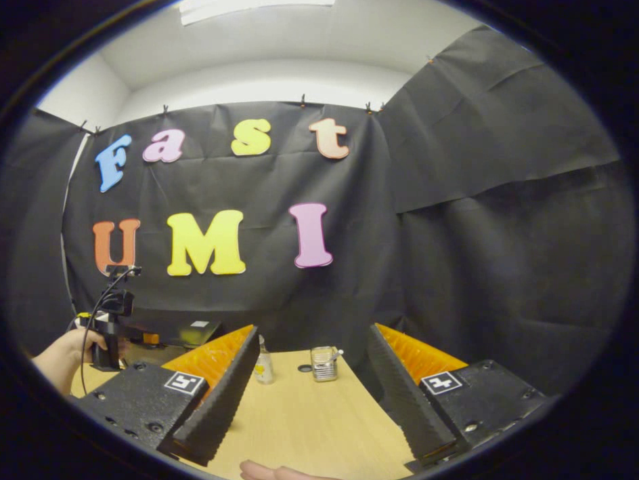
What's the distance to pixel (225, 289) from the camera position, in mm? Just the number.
844
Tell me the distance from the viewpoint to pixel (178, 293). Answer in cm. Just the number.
77.8
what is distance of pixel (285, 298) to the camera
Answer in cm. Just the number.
90.5
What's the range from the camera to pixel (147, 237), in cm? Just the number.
76.1
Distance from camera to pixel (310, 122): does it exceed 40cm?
yes
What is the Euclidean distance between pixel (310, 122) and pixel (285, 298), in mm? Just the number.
1029
